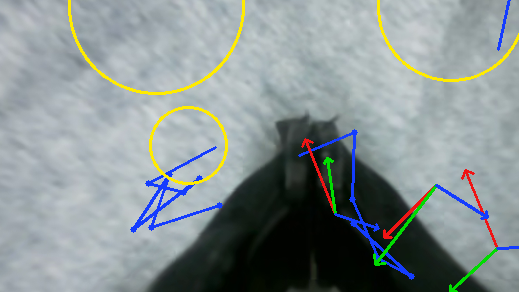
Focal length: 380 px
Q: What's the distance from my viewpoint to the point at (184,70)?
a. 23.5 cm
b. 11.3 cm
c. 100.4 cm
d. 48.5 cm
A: b
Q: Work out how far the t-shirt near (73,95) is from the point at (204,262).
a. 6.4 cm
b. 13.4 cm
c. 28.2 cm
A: a
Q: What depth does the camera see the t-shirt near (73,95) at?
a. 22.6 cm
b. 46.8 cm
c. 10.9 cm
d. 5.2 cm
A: c
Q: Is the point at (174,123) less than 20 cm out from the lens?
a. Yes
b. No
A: a
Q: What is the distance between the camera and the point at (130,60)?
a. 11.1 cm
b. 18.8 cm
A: a
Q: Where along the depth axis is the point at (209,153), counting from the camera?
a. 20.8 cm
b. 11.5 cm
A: b
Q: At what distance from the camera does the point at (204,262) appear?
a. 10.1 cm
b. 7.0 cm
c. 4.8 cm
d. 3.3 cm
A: b
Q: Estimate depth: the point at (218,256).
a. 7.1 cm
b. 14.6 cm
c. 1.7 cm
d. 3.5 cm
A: a
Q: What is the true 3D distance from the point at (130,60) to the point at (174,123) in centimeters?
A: 2.0 cm
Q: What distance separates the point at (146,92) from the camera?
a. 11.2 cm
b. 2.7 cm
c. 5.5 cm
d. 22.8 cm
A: a
